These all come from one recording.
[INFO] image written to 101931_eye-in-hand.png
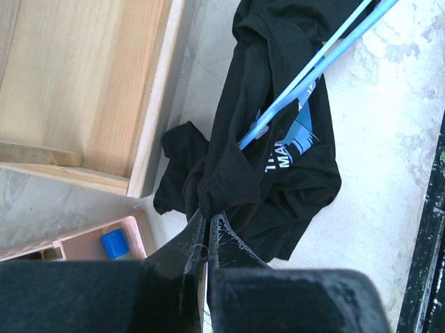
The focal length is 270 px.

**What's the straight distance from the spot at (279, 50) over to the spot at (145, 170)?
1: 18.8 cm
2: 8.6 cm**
1: 18.8 cm

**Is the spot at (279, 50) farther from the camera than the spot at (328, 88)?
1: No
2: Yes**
1: No

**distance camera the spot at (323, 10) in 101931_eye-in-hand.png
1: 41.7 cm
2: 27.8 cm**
2: 27.8 cm

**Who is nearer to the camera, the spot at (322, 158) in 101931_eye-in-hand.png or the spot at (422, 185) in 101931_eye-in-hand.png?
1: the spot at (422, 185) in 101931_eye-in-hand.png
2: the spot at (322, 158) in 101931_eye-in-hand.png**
2: the spot at (322, 158) in 101931_eye-in-hand.png

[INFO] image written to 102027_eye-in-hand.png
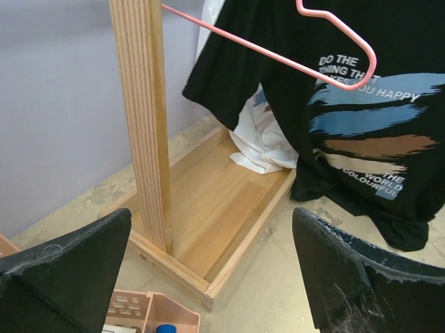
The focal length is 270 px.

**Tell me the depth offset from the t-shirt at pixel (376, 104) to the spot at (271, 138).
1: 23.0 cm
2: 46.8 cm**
1: 23.0 cm

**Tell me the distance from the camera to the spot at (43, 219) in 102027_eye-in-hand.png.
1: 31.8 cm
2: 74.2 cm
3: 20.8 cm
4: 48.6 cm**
4: 48.6 cm

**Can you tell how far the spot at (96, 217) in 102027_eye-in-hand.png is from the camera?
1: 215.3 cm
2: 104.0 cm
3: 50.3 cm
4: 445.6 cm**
3: 50.3 cm

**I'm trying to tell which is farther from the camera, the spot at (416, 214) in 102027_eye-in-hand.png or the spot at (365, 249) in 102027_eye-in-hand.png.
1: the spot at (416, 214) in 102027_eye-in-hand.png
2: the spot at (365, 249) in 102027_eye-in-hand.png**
1: the spot at (416, 214) in 102027_eye-in-hand.png

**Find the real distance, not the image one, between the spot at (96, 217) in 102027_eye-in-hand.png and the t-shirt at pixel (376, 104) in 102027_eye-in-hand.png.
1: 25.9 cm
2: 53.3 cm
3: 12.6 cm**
2: 53.3 cm

